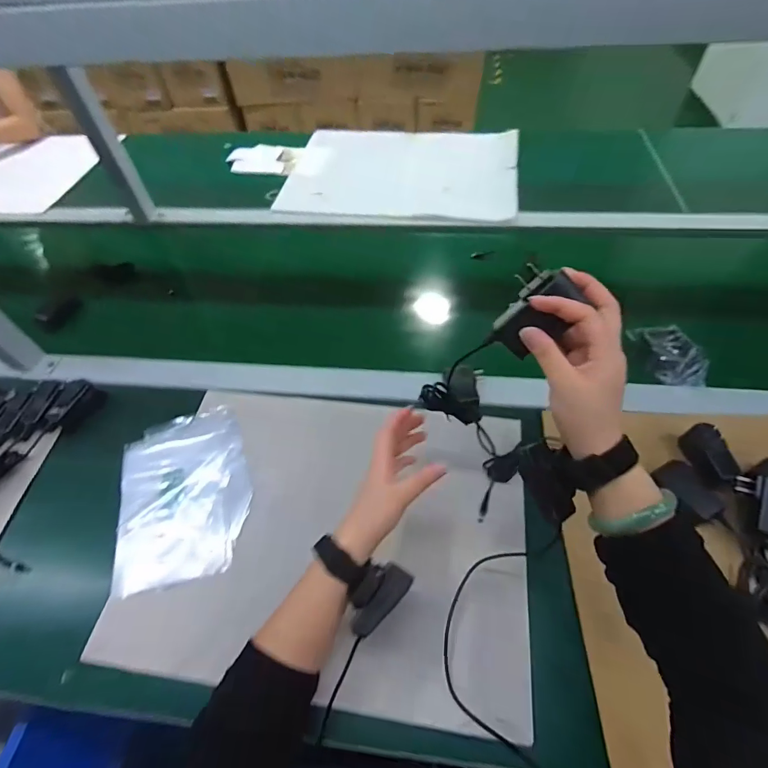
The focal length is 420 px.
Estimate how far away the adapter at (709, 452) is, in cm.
52.2
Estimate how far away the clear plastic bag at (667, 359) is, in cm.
64.8
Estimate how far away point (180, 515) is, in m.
0.554
